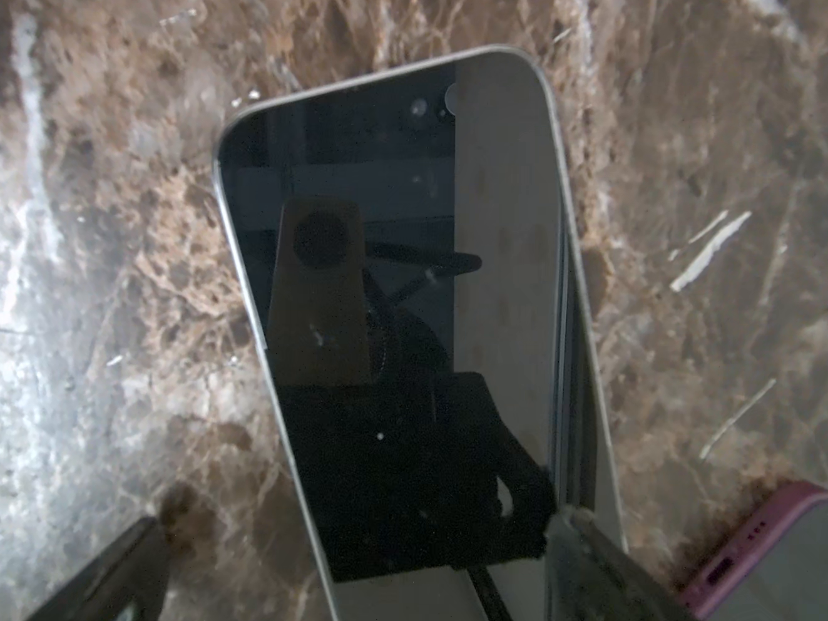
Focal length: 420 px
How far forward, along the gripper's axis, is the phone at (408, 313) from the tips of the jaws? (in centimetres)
1.9cm

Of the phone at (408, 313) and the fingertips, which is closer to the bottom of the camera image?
the fingertips

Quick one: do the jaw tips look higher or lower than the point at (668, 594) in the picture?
higher

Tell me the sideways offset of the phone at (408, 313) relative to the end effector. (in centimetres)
right by 1.2cm

